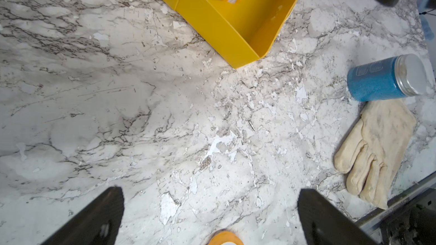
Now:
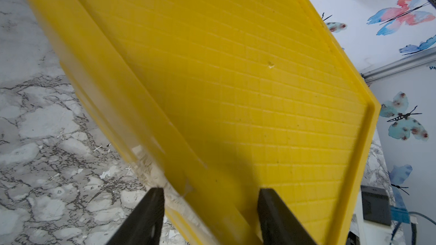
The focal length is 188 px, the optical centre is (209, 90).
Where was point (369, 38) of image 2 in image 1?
out of view
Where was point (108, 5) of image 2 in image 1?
out of view
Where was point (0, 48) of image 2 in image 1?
out of view
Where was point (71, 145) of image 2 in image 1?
out of view
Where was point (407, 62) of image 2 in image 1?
out of view
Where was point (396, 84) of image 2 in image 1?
out of view
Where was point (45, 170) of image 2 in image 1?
out of view
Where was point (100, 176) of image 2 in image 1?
out of view
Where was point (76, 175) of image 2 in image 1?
out of view
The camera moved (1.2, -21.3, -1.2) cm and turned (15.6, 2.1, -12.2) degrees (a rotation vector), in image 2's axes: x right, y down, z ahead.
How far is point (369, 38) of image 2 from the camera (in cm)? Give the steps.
In image 1: out of view, so can't triangulate
Estimated depth ≈ 53.2 cm
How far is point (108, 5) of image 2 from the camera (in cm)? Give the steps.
In image 1: out of view, so can't triangulate
Estimated depth ≈ 9.1 cm
